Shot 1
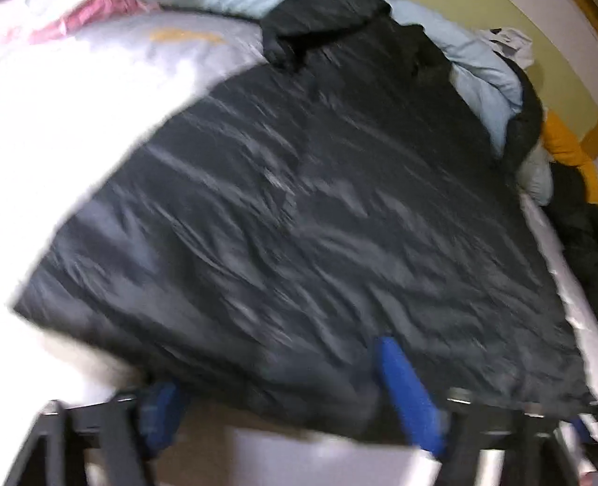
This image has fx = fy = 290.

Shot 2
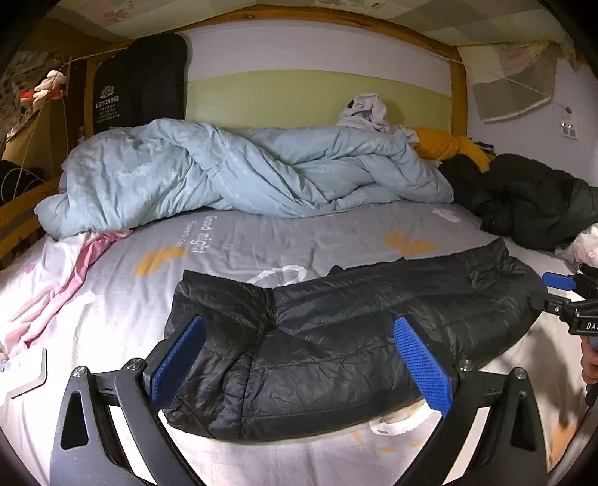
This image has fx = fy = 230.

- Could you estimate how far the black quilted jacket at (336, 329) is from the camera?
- About 8.5 inches
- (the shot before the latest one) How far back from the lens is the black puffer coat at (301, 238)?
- About 6.8 inches
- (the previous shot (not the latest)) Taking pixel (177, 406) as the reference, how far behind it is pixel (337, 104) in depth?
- About 10.3 inches
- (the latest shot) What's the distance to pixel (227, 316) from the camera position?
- About 8.6 inches
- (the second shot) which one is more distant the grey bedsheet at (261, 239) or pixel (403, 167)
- Pixel (403, 167)
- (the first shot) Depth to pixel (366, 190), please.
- About 9.3 inches
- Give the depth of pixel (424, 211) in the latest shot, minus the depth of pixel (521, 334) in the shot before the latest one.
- 19.7 inches
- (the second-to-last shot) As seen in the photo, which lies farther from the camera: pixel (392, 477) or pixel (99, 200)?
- Pixel (99, 200)
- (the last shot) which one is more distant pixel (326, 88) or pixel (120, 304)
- Pixel (326, 88)
